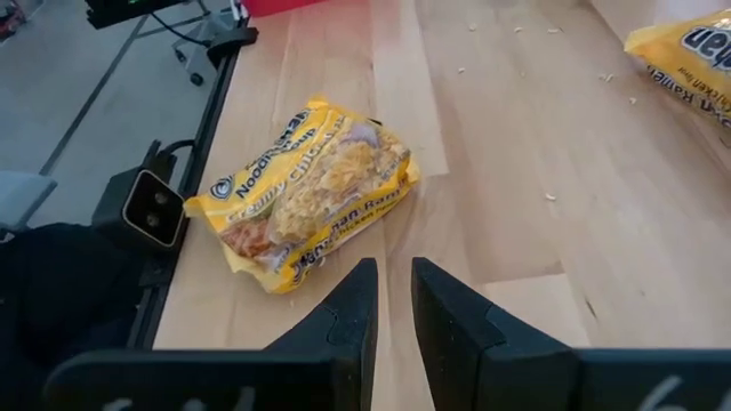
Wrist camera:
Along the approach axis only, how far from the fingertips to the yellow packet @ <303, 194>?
10.5cm
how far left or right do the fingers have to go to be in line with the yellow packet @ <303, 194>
4.5cm to the left
